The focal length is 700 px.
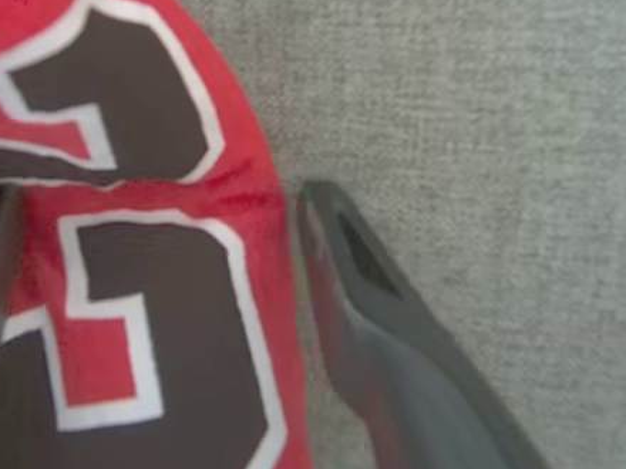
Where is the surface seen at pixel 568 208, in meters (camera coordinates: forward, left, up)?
(0.098, -0.032, 0.004)

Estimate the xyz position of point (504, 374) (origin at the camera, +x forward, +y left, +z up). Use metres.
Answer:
(0.105, -0.025, -0.018)

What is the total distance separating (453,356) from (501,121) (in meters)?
0.033

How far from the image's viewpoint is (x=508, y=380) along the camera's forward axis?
105 millimetres

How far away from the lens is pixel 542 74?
94mm

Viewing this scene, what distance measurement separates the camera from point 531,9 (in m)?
0.092

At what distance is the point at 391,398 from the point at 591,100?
0.047 m

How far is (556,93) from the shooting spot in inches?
3.71

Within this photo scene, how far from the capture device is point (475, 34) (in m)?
0.092

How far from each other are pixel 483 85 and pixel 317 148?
0.022 meters

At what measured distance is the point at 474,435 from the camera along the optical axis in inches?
2.80

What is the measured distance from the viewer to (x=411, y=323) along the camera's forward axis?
8.1 centimetres

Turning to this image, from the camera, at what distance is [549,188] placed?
0.098 metres

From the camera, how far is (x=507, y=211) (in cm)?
9.8

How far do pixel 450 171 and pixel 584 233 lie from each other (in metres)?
0.019

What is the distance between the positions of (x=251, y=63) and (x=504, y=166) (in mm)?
36

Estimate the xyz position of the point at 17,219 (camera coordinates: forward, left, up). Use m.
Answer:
(0.091, 0.040, 0.002)
